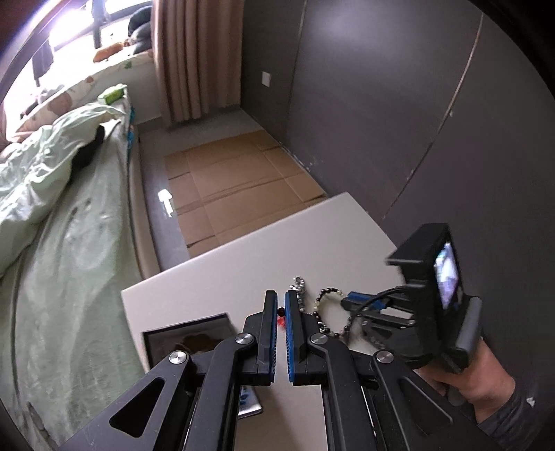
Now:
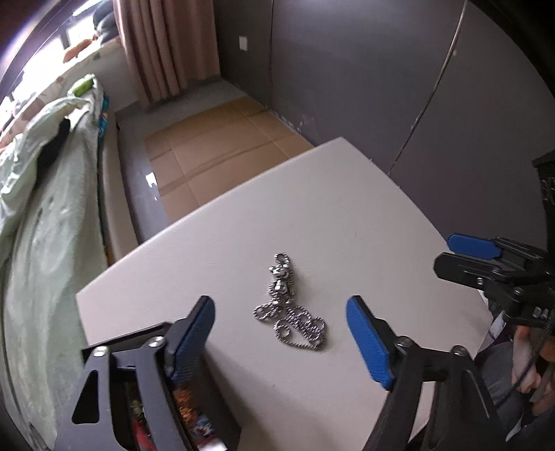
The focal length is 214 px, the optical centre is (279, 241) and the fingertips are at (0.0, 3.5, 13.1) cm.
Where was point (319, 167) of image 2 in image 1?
[327, 220]
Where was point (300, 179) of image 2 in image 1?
[310, 230]
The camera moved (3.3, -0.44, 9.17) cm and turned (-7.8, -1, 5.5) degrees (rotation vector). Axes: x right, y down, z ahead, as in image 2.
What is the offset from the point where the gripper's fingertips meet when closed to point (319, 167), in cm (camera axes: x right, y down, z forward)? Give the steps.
Match in image 1: (327, 220)
Lens distortion: too large to triangulate
Depth by eye ≈ 25.9 cm
Right of the camera ≈ 5.2 cm
Down from the camera ≈ -9.5 cm
From the fingertips = (right, down, depth) - fingertips = (5.2, -9.5, 25.9) - (0.0, 3.5, 13.1) = (5.2, -13.0, 12.8) cm
Would the fingertips close on that exact spot? no
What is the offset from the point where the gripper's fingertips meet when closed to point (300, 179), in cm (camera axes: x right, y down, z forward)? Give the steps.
Match in image 1: (310, 230)
Lens distortion: too large to triangulate
Depth by eye ≈ 25.0 cm
Right of the camera ≈ 2.5 cm
Down from the camera ≈ -7.5 cm
From the fingertips = (right, down, depth) - fingertips = (2.5, -7.5, 25.0) - (0.0, 3.5, 13.1) = (2.5, -11.0, 11.9) cm
Would the fingertips close on that exact spot? no
